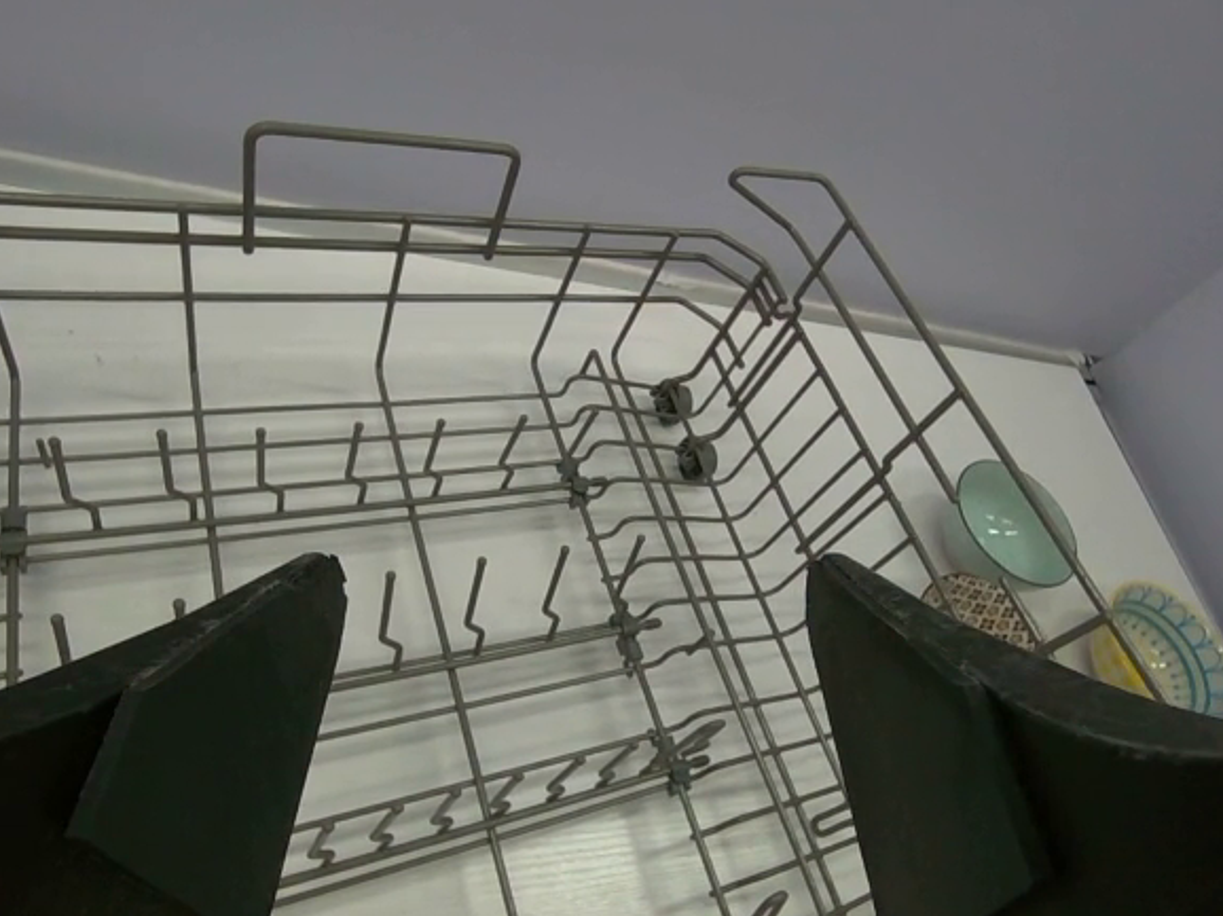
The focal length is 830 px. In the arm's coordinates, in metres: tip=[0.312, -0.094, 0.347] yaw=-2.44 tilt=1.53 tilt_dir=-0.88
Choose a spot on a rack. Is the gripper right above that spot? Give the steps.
Rack: at (576, 485)
Where the gripper would land: (365, 885)
Gap right in the image ≈ 0.091 m
Gap up in the image ≈ 0.238 m
Image right, in the arm's axes = (cos(yaw), sin(yaw)) = (cos(-2.44), sin(-2.44)) = (-0.764, -0.645)
Image up, in the arm's axes = (-sin(yaw), cos(yaw)) = (0.645, -0.764)
Move = gap right * image right + gap up * image up = 0.091 * (-0.764, -0.645) + 0.238 * (0.645, -0.764) = (0.084, -0.241) m
Target = tip + move = (0.312, -0.094) + (0.084, -0.241) = (0.396, -0.335) m
Length of the move = sqrt(0.084^2 + (-0.241)^2) = 0.255 m
Lined up (within 0.02 m)? 0.255 >= 0.02, so no
